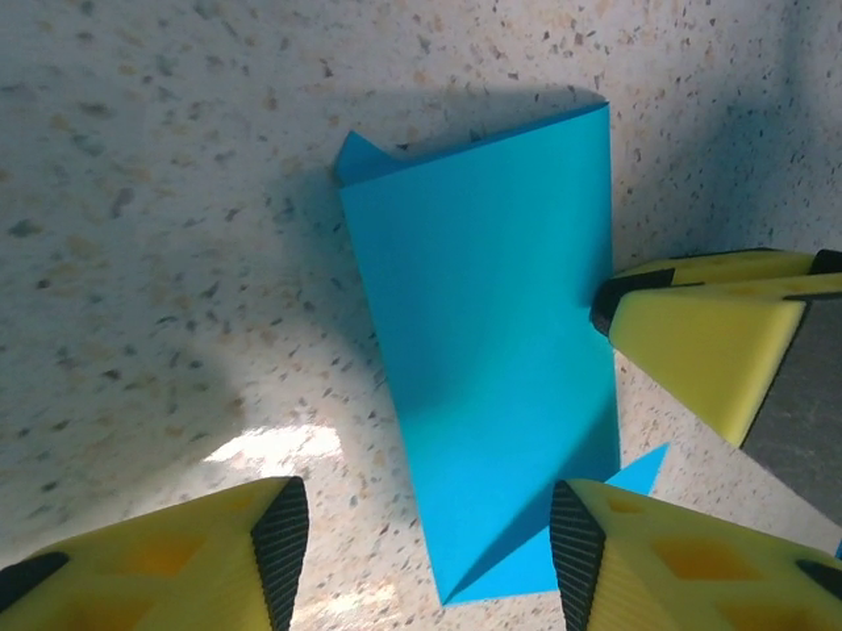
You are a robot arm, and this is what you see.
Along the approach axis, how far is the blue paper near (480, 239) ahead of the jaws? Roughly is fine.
5 centimeters
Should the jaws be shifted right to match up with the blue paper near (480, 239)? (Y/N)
Y
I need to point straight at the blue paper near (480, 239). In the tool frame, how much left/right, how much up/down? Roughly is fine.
right 1 centimeter, then up 3 centimeters
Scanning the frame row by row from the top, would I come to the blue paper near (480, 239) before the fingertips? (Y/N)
Y
